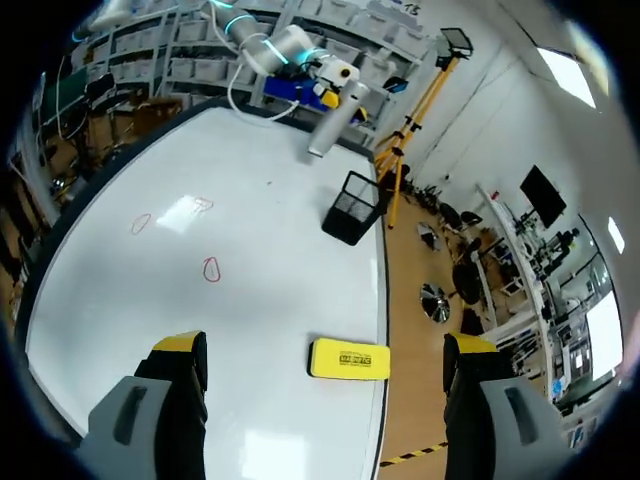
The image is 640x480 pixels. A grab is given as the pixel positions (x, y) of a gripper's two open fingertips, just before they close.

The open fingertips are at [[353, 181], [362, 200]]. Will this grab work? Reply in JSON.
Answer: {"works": true}

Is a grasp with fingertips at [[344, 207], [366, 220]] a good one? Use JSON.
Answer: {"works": false, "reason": "too_narrow"}

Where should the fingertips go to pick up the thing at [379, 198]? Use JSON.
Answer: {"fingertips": [[334, 197], [379, 222]]}

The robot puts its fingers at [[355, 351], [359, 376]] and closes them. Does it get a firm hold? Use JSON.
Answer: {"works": false, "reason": "too_narrow"}

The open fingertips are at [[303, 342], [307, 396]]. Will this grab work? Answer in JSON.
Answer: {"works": false, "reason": "slips"}

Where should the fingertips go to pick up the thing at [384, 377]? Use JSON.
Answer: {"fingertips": [[346, 387], [348, 338]]}

